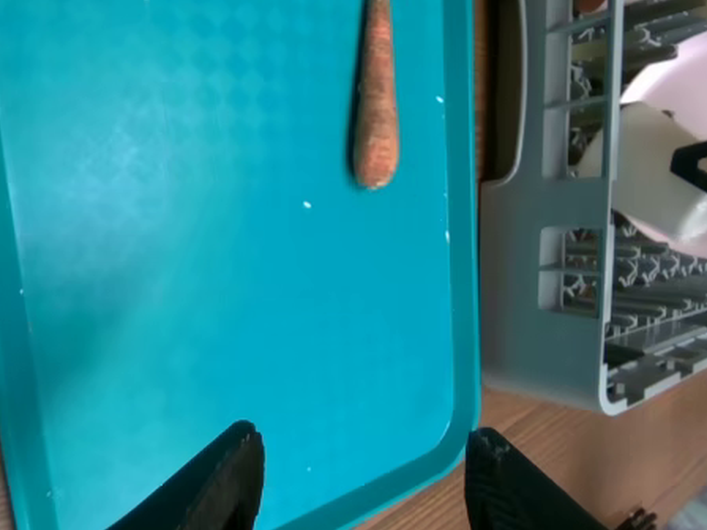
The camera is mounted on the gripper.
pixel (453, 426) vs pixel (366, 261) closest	Pixel (366, 261).
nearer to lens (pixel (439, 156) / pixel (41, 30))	Pixel (41, 30).
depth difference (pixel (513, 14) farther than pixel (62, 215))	144 mm.
